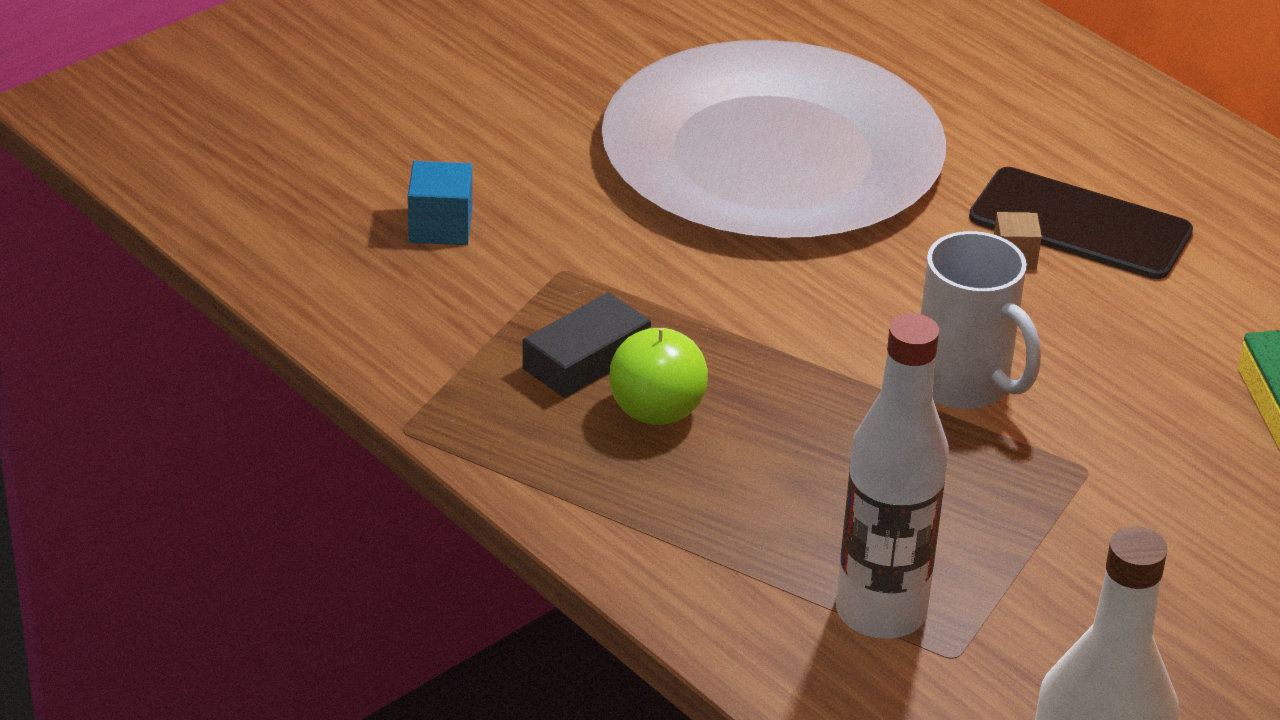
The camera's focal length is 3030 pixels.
1. The surface at [394, 428] — depth? Use a full sentence.
The distance between the camera and the surface at [394, 428] comes out to 6.9 feet.
2. Say how far the bottle near [895, 492] is from the surface at [390, 267]. Use a full sentence.
The distance of the bottle near [895, 492] from the surface at [390, 267] is about 1.7 feet.
3. Distance of the plate near [774, 138] from the lens? Use a full sentence.
The plate near [774, 138] is at a depth of 7.8 feet.
4. I'd like to know the distance between the mug near [978, 319] and the plate near [774, 138]. Use a full sentence.
The actual distance between the mug near [978, 319] and the plate near [774, 138] is close to 1.2 feet.
